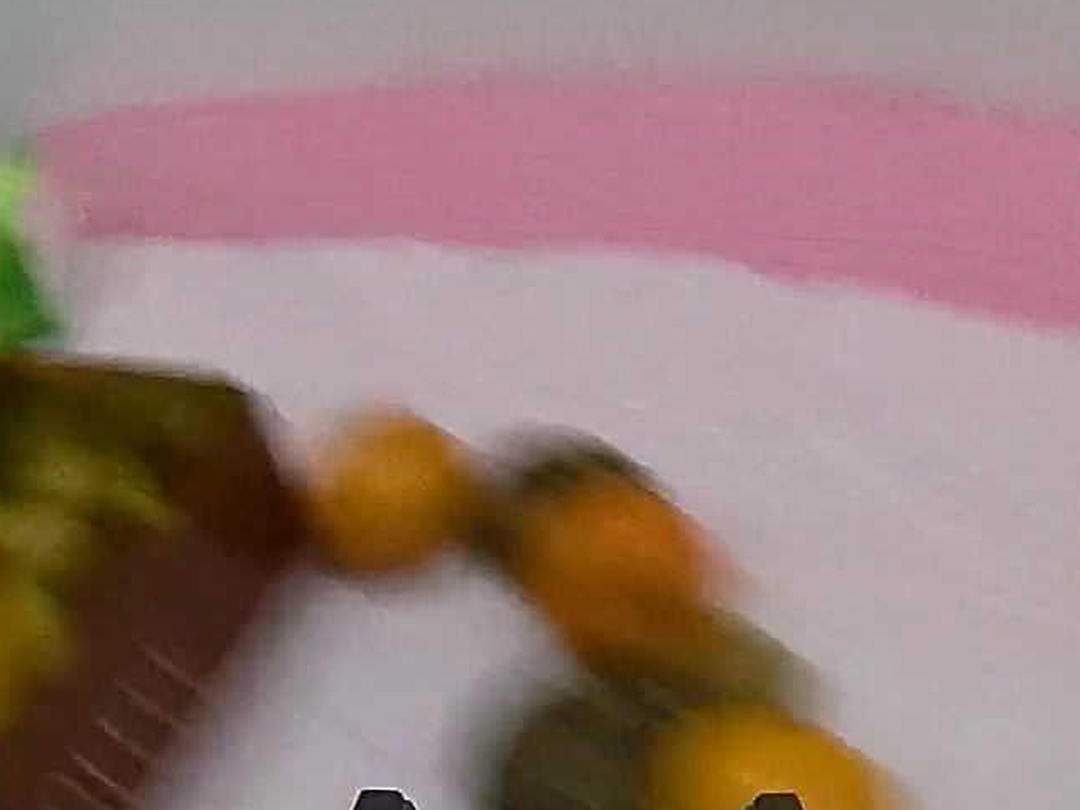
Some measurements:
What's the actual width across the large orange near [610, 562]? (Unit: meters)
Around 0.044 m, I'd say.
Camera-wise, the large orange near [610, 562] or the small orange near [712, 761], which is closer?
That would be the small orange.
